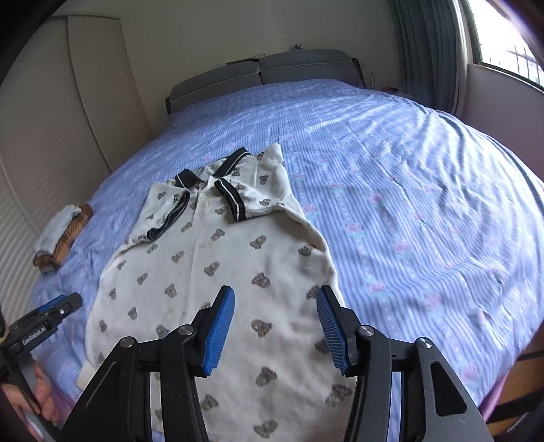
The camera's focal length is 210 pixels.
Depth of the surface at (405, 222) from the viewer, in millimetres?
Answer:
~235 mm
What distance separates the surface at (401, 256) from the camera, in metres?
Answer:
~0.209 m
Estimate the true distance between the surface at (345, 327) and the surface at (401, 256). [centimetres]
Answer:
~17.5 cm
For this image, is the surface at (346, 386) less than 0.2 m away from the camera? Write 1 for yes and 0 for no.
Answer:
1
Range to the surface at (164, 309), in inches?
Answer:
~8.6 in
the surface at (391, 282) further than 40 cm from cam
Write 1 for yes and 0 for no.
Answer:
0
